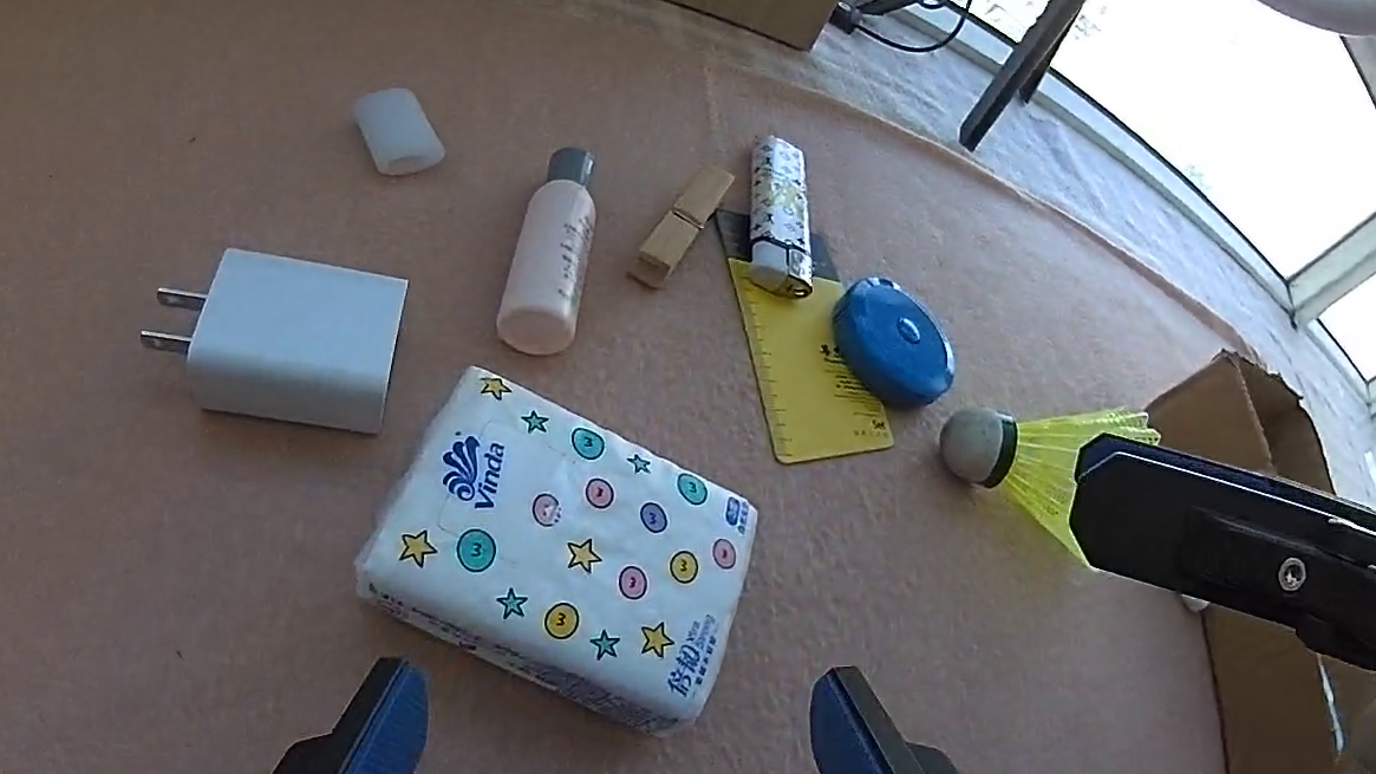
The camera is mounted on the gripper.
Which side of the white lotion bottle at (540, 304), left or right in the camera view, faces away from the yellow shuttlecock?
left
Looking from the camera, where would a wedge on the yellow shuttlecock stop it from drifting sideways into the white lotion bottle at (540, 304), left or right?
left
